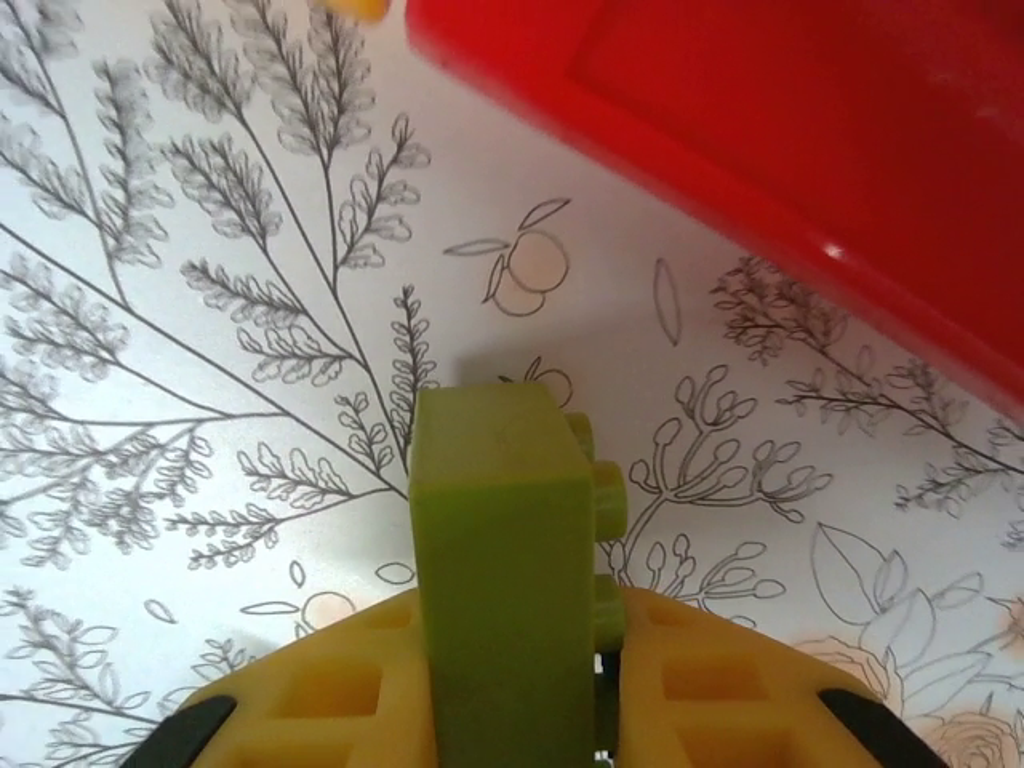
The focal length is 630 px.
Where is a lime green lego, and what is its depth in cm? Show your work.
Location: (500, 546)
Edges: (416, 574), (594, 574)
Apparent size = 594 - 416 = 178 px
Real size ≈ 1.9 cm
Depth = focal length * real size / apparent size = 630 * 1.9 / 178 = 6.7 cm
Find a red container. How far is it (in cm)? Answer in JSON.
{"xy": [768, 144], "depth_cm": 5.6}
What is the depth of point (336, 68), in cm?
8.5
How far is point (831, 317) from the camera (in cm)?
10.2
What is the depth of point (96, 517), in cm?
9.9
